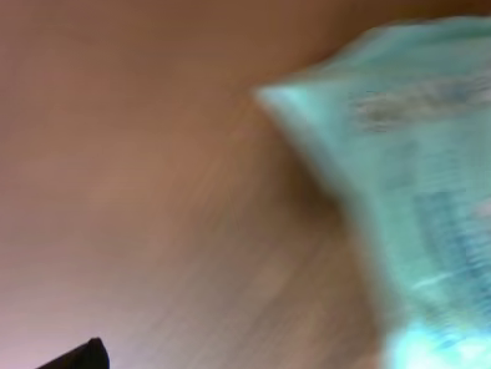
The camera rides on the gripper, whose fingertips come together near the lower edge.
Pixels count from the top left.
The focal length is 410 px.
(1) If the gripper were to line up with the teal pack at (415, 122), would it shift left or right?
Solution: right
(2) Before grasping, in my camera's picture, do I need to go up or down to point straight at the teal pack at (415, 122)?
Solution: up
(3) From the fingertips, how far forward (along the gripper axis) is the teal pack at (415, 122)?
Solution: approximately 2.1 inches
